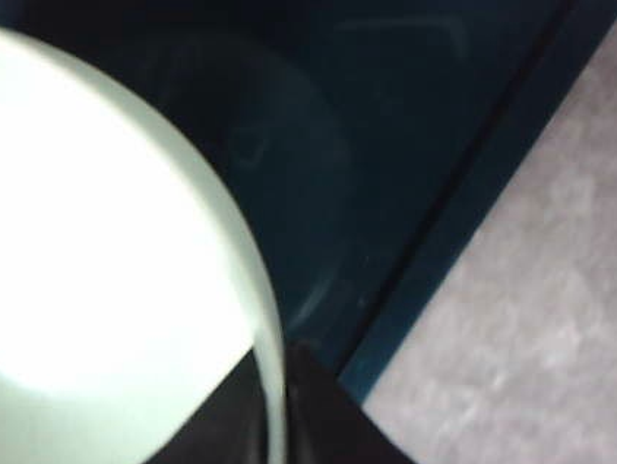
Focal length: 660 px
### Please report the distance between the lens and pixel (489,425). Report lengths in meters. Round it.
The depth is 0.19 meters.

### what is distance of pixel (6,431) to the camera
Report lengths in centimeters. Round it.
It's about 16 centimeters away.

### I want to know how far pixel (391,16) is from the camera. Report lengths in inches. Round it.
Depth: 6 inches.

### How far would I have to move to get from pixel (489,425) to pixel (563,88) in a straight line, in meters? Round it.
0.09 meters or so.

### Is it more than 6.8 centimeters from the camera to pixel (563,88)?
Yes

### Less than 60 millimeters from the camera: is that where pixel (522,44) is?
No

